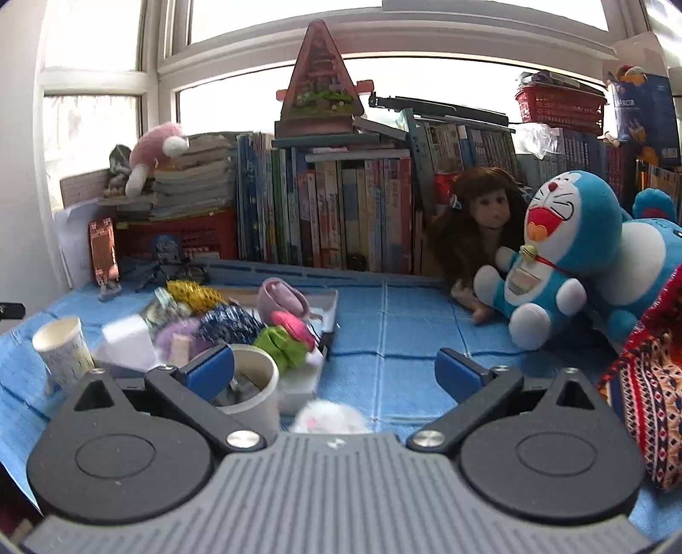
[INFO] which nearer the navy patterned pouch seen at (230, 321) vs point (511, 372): Point (511, 372)
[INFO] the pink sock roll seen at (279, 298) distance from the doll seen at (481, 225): 13.0 inches
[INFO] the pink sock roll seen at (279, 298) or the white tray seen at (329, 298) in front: The pink sock roll
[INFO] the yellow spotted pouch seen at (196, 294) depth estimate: 16.6 inches
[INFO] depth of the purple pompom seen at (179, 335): 14.4 inches
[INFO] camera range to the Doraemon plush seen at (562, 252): 12.2 inches
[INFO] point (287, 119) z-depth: 23.5 inches
